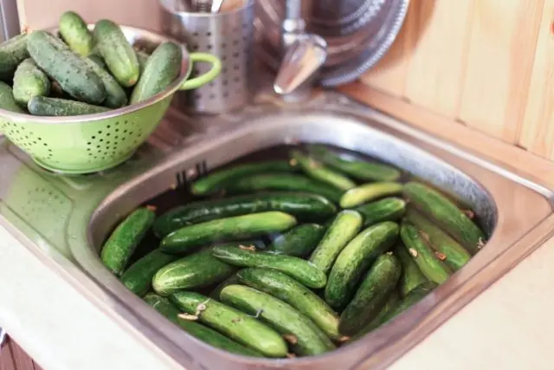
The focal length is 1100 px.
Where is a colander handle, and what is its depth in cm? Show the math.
Position in the image: (205, 75)
Endpoints: (187, 89), (215, 55)
Span in the image = √((215 − 187)² + (89 − 55)²) = 44 px
True span ≈ 4.2 cm
Depth = focal length × true span ÷ span in the image = 1100 × 4.2 ÷ 44 = 105.0 cm
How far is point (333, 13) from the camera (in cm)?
121.6
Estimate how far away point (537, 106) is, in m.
1.071
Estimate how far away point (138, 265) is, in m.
0.987
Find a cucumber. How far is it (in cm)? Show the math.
Position in the image: (246, 207)
Endpoints: (157, 217), (332, 204)
Span in the image = √((332 − 157)² + (217 − 204)²) = 175 px
True span ≈ 17.0 cm
Depth = focal length × true span ÷ span in the image = 1100 × 17.0 ÷ 175 = 106.9 cm
